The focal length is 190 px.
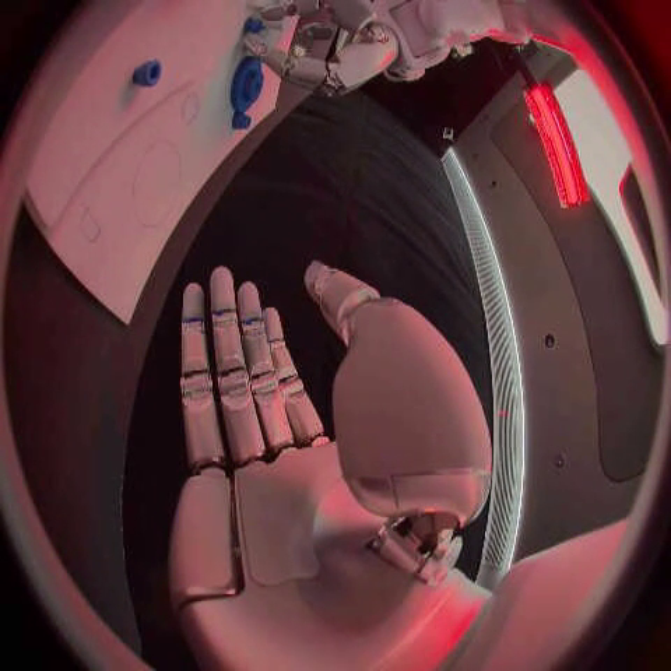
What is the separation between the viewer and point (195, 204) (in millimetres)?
171

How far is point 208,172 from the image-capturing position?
0.558ft

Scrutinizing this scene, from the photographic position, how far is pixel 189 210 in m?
0.16

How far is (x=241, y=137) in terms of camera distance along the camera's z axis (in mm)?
201

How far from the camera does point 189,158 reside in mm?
123

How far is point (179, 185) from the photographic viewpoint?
0.13m

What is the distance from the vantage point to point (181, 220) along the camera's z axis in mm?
154
